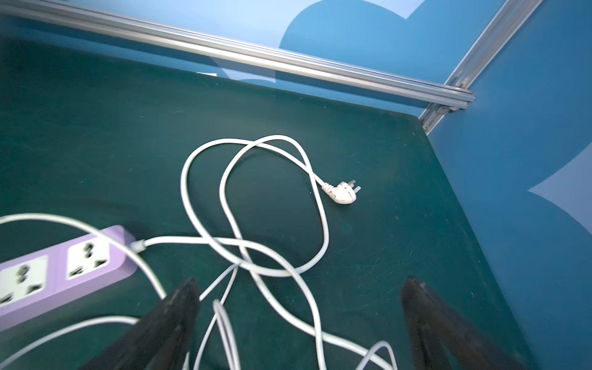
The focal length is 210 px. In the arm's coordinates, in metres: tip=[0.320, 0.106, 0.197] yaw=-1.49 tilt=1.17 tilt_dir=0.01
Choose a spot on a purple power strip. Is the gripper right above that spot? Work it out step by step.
Purple power strip: at (60, 269)
Spot straight below the gripper: (270, 332)
Error right in the image: about -0.218 m
Error up in the image: about 0.041 m
Image right, in the arm's axes = (cos(yaw), sin(yaw)) = (cos(-1.49), sin(-1.49)) = (0.081, -0.997)
Image up, in the arm's axes = (-sin(yaw), cos(yaw)) = (0.997, 0.081)
Move = error right * image right + error up * image up = -0.218 * (0.081, -0.997) + 0.041 * (0.997, 0.081) = (0.023, 0.221) m
Goal = tip + move = (0.320, 0.106) + (0.023, 0.221) = (0.343, 0.327) m
Distance to move = sqrt(0.023^2 + 0.221^2) = 0.222 m
Lined up (within 0.02 m)? 0.222 >= 0.02, so no
